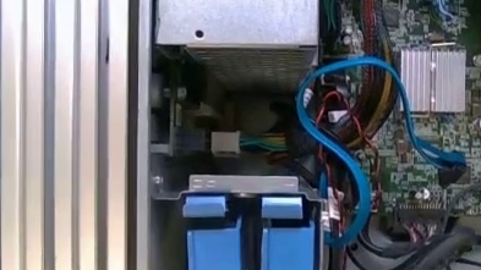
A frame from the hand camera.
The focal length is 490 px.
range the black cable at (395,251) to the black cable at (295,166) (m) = 0.099
